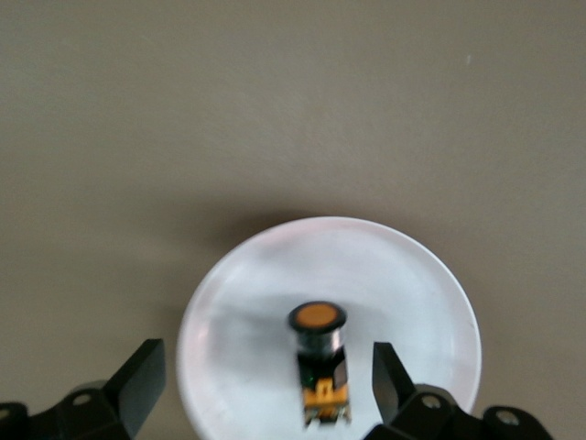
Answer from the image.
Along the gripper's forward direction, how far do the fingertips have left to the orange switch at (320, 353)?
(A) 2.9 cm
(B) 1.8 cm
(A) 2.9 cm
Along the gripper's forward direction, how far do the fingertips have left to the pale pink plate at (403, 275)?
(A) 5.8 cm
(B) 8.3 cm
(A) 5.8 cm
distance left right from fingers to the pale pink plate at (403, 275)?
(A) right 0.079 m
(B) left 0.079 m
(A) right 0.079 m
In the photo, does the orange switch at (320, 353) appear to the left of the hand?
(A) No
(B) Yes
(A) No
